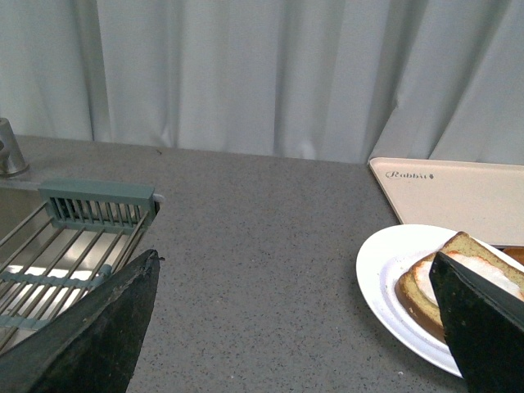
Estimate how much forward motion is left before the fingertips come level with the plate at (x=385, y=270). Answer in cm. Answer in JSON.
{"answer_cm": 23.5}
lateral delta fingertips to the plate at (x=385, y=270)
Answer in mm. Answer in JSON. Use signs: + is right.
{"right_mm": 147}
